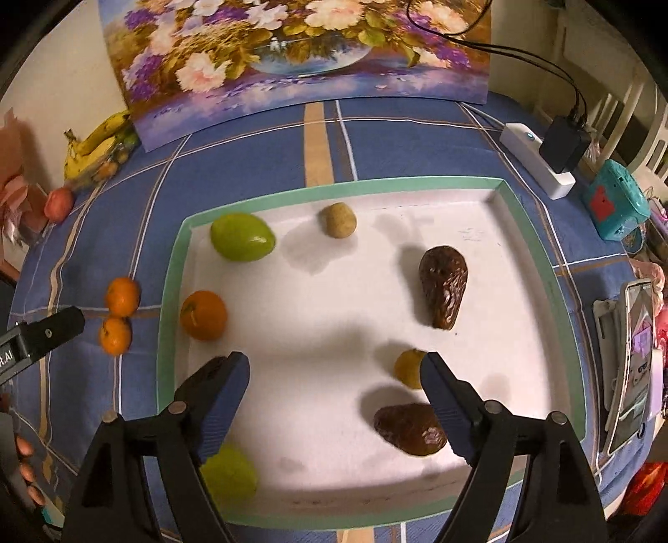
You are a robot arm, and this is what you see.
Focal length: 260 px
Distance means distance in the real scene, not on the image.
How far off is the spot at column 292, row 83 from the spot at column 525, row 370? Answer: 42.4 cm
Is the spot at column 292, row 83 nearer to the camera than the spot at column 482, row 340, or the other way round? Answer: the spot at column 482, row 340
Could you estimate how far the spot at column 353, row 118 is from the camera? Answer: 27.0 cm
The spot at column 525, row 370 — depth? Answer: 14.3 cm
